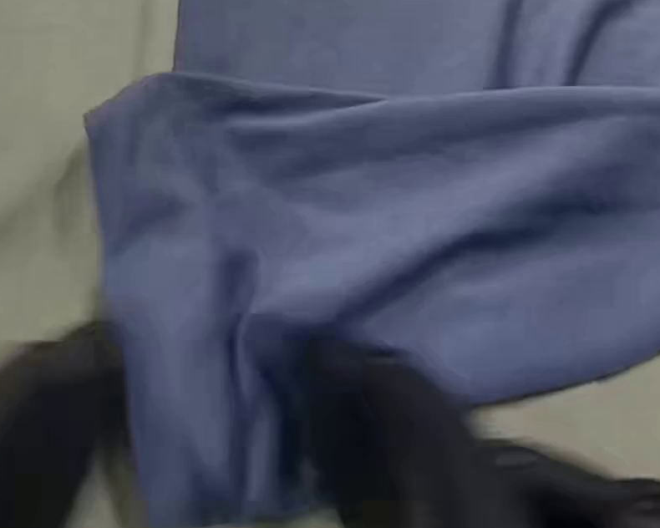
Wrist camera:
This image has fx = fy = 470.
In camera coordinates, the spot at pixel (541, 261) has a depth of 173 mm.
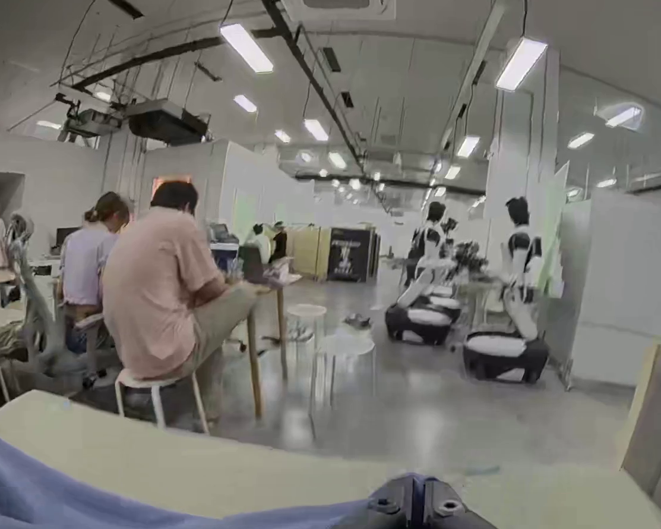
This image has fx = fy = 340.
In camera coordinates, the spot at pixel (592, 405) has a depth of 1794 mm.
